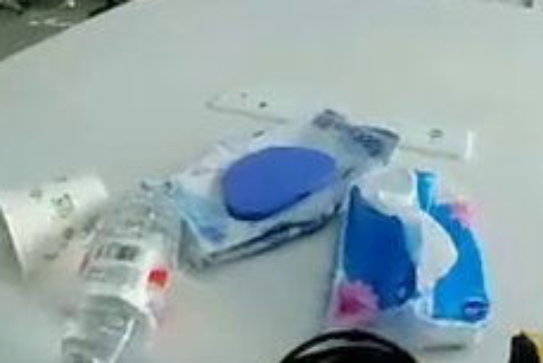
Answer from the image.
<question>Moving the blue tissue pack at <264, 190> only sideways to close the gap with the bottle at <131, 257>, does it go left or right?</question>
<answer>left</answer>
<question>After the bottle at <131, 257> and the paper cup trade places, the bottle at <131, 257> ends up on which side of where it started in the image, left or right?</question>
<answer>left</answer>
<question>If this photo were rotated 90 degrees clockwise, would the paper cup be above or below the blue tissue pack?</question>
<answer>above</answer>
